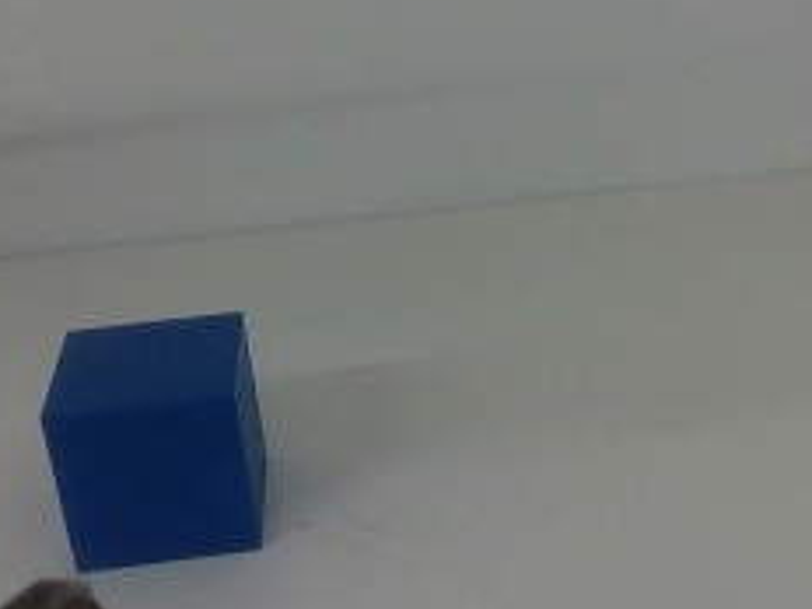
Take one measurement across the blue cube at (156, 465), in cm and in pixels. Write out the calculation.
Actual size ~ 7.0 cm
Edge pixels: (140, 322), (168, 562)
Size in pixels = sqrt((168 - 140)**2 + (562 - 322)**2) = 242 px
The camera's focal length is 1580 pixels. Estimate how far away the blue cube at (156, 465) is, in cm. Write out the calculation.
Distance = focal length * actual size / size in pixels = 1580 * 7.0 / 242 = 45.7 cm
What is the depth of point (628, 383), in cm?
52.6
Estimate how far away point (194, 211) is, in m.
0.664
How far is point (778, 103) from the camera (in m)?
0.667
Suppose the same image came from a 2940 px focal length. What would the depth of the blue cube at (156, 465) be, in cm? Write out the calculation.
Distance = focal length * actual size / size in pixels = 2940 * 7.0 / 242 = 85.0 cm
